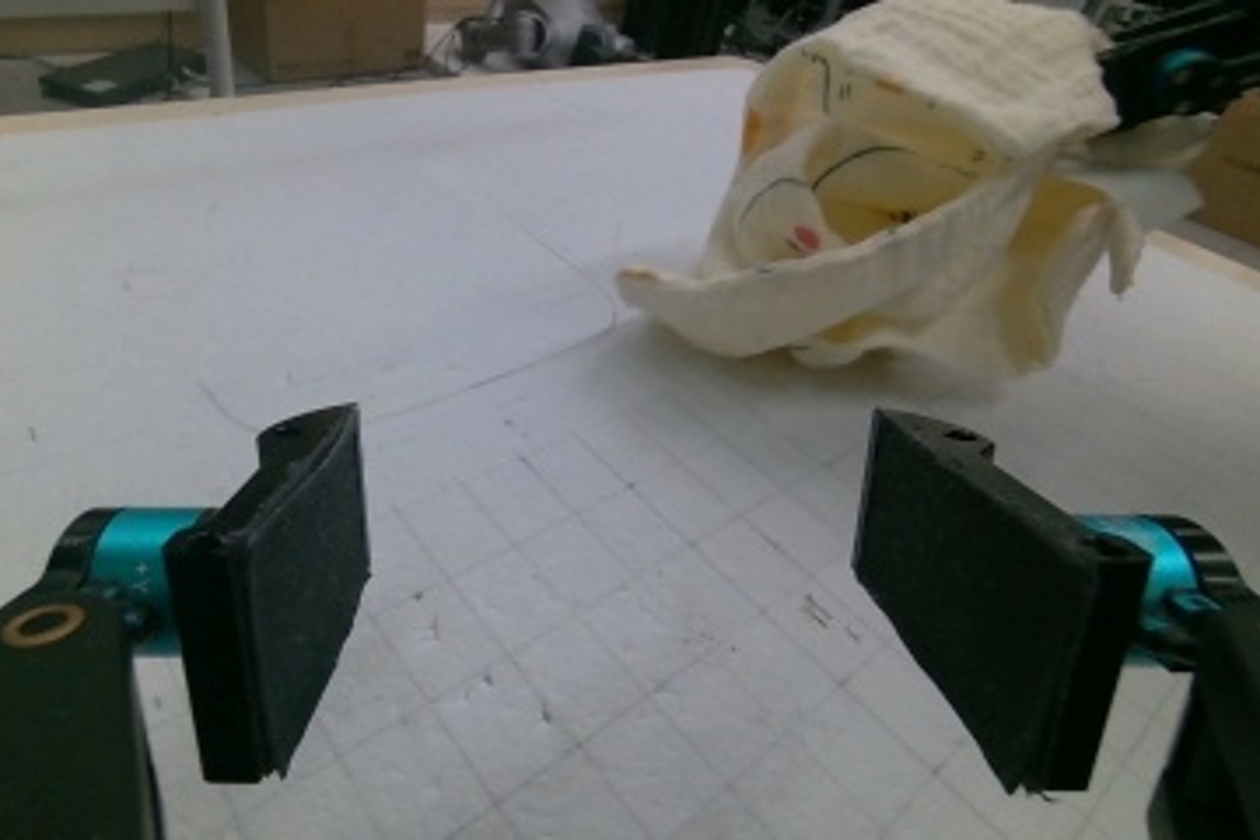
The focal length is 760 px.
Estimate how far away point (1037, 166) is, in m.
0.210
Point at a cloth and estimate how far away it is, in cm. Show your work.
Location: (918, 194)
Edges: (754, 87), (1068, 310)
Apparent size = √((1068 - 754)² + (310 - 87)²) = 385 px
Physical size ≈ 12.2 cm
Depth = focal length × physical size / apparent size = 760 × 12.2 / 385 = 24.1 cm
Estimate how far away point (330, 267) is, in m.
0.273
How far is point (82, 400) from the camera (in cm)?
20.4
